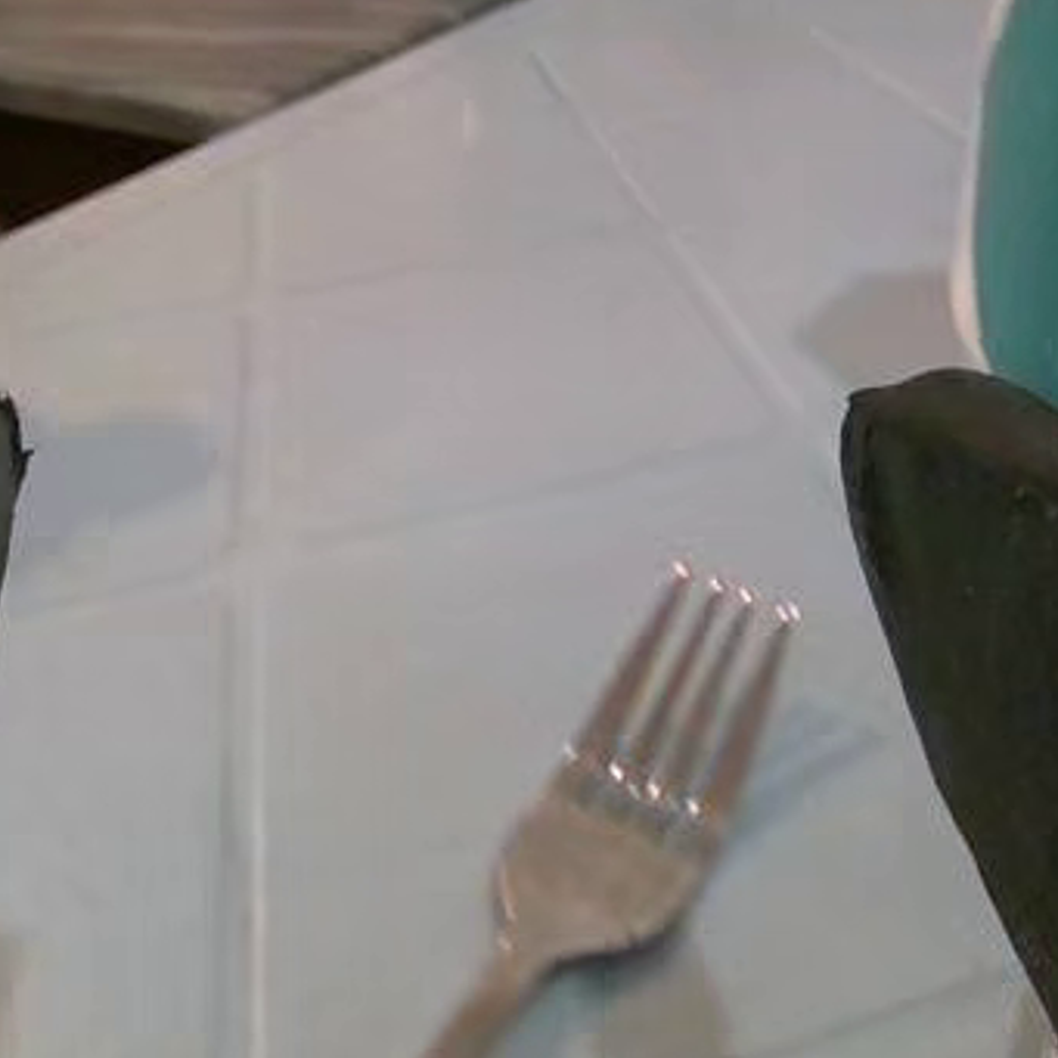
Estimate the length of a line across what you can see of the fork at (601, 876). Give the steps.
Physical span: about 2.3 cm
Edge pixels: (519, 826), (675, 922)
Span in the image = sqrt((675 - 519)^2 + (922 - 826)^2) = 183 px
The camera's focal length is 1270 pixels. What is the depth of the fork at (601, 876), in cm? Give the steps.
Depth = focal length * physical span / span in the image = 1270 * 2.3 / 183 = 16.0 cm
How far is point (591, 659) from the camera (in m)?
0.20
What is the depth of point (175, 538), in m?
0.23
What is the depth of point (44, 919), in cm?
16.3
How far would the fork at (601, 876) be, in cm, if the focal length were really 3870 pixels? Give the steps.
Depth = focal length * physical span / span in the image = 3870 * 2.3 / 183 = 48.6 cm
